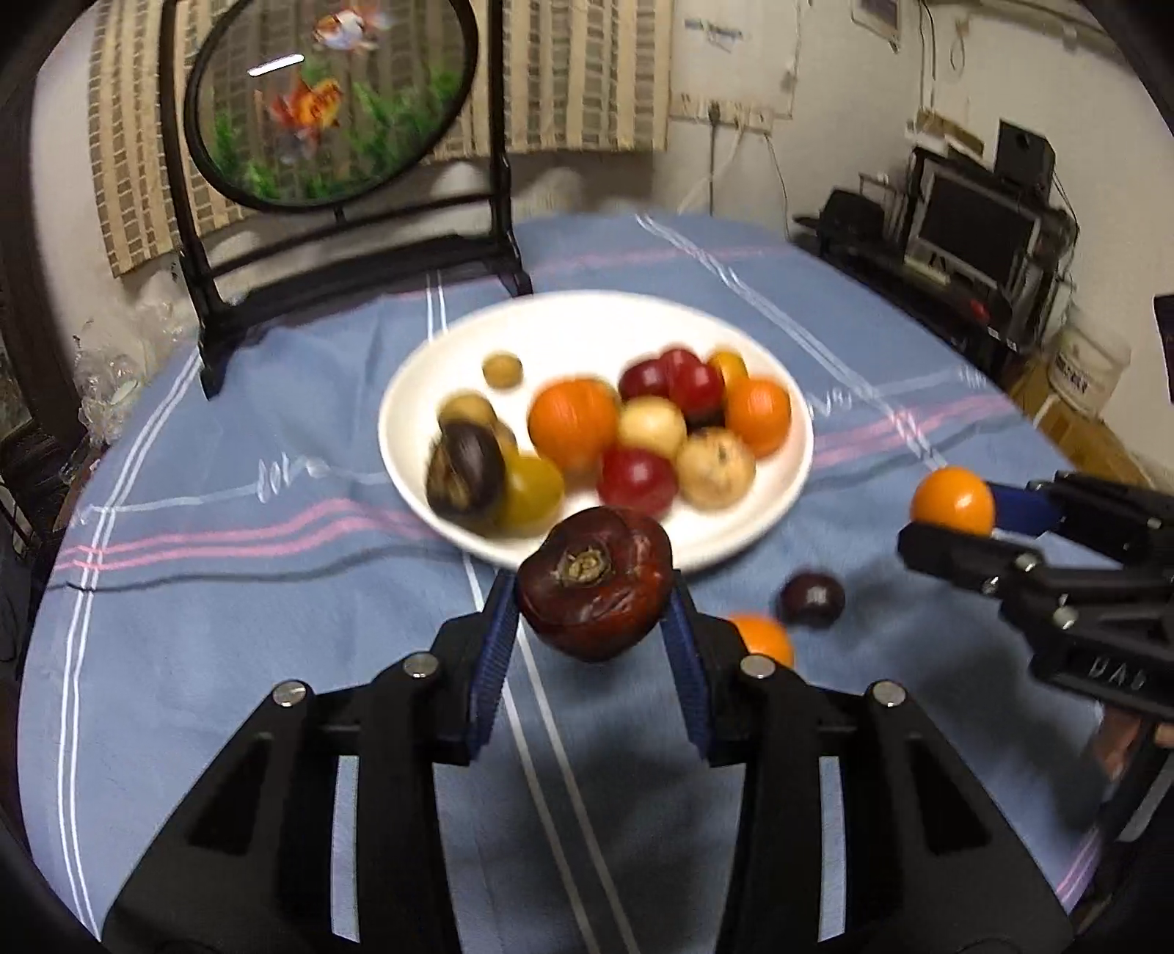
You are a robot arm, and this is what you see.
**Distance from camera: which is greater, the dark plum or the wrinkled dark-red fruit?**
the dark plum

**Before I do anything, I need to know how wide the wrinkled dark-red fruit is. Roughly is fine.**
approximately 4 cm

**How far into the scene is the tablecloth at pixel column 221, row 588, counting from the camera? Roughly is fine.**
approximately 18 cm

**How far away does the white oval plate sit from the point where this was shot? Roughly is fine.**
approximately 35 cm

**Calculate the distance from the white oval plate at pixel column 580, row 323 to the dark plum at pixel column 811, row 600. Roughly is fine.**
approximately 26 cm

